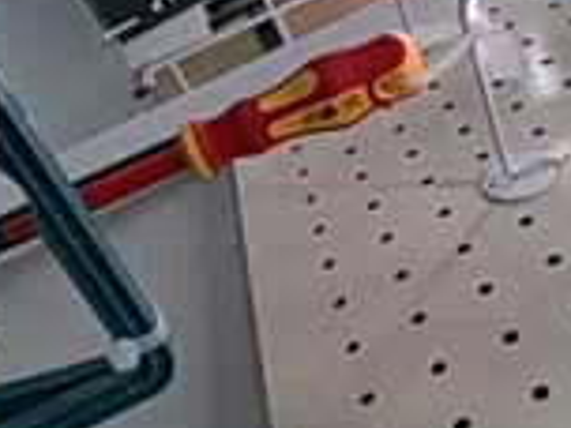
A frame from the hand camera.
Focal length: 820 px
<question>Quick one: pixel (287, 204) nearer the lens than pixel (343, 358)?</question>
<answer>no</answer>
<question>In this picture, how far from the camera is pixel (174, 58)?</question>
<answer>5322mm</answer>
<question>Quick check: how far is pixel (381, 103) from pixel (287, 384)?</question>
<answer>118mm</answer>
